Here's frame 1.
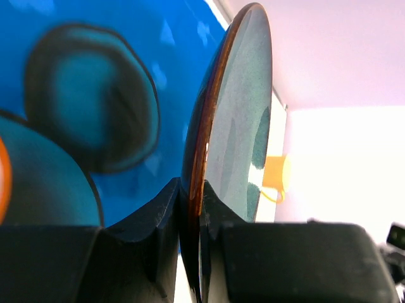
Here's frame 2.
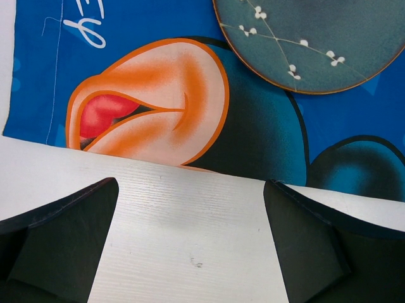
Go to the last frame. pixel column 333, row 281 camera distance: 7.3 cm
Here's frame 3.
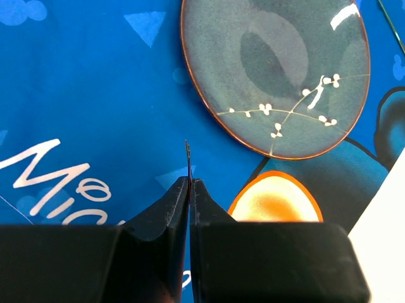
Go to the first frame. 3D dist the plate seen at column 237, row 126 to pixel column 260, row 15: 8.7 cm
